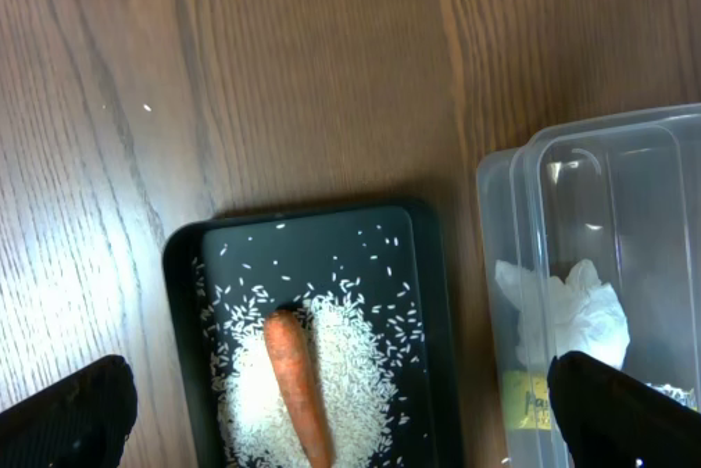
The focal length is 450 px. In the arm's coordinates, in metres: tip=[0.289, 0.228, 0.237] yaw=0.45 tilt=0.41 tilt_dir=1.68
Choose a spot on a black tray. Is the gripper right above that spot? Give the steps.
Black tray: pixel (315, 236)
Spot straight below the gripper: (290, 239)
Gap right in the image ≈ 0.019 m
Gap up in the image ≈ 0.002 m
Image right, in the arm's axes = (cos(yaw), sin(yaw)) = (cos(0.45), sin(0.45)) = (0.900, 0.435)
Image up, in the arm's axes = (-sin(yaw), cos(yaw)) = (-0.435, 0.900)
Move = gap right × image right + gap up × image up = 0.019 × (0.900, 0.435) + 0.002 × (-0.435, 0.900) = (0.016, 0.010) m
Target = tip + move = (0.289, 0.228) + (0.016, 0.010) = (0.305, 0.238) m
Length of the move = √(0.016² + 0.010²) = 0.019 m
Lined up (within 0.02 m)? 0.019 < 0.02, so yes
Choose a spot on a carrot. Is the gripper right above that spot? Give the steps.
Carrot: pixel (285, 340)
Spot straight below the gripper: (290, 239)
Gap right in the image ≈ -0.004 m
Gap up in the image ≈ -0.069 m
Image right, in the arm's axes = (cos(yaw), sin(yaw)) = (cos(0.45), sin(0.45)) = (0.900, 0.435)
Image up, in the arm's axes = (-sin(yaw), cos(yaw)) = (-0.435, 0.900)
Move = gap right × image right + gap up × image up = -0.004 × (0.900, 0.435) + (-0.069) × (-0.435, 0.900) = (0.026, -0.064) m
Target = tip + move = (0.289, 0.228) + (0.026, -0.064) = (0.315, 0.164) m
Length of the move = √(0.026² + (-0.064)²) = 0.069 m
Lined up (within 0.02 m)? 0.069 ≥ 0.02, so no
